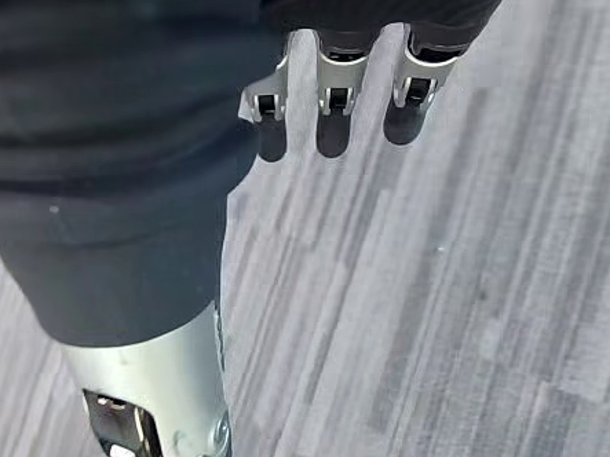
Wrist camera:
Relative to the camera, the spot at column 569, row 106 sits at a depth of 59.3 cm.
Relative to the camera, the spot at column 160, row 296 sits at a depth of 6.1 cm.
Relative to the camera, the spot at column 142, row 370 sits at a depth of 6.3 cm.
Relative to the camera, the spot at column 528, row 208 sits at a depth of 59.5 cm.
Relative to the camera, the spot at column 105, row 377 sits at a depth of 6.2 cm.
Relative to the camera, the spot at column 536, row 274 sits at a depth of 57.5 cm.
